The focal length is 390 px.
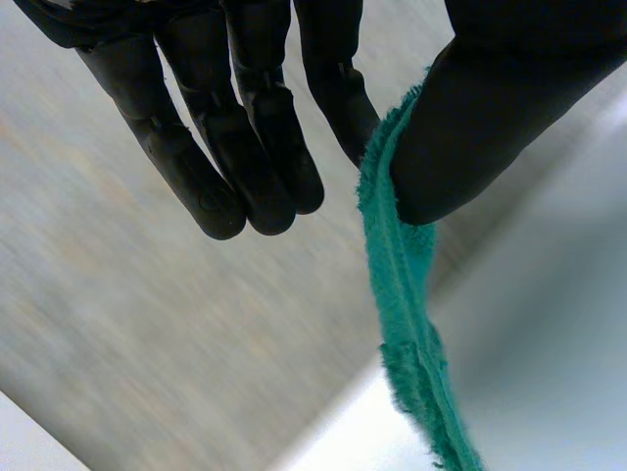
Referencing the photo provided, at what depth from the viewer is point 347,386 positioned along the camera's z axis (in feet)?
1.93

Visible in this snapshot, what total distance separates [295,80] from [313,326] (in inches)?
14.30

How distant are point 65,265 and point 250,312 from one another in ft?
0.83

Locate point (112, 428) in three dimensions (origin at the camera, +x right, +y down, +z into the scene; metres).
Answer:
(-0.281, 0.263, 0.530)

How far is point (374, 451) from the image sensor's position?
1.410ft

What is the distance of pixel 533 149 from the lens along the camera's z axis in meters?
0.66

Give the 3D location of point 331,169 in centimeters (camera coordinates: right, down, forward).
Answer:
(2.6, -10.3, 57.3)

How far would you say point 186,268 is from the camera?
53.5cm

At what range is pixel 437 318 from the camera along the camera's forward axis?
57.6cm

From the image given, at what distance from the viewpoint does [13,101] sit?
1.557 feet

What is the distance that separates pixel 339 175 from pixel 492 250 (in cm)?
27.5

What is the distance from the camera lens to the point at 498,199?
64.2 centimetres

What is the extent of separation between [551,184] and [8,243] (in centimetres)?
80.1

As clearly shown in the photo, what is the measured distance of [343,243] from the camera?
58.3cm

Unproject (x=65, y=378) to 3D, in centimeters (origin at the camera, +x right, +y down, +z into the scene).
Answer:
(-33.6, 18.8, 51.3)

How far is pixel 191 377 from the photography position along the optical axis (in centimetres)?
54.5

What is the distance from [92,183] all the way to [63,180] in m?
0.04

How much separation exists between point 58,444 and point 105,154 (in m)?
0.39
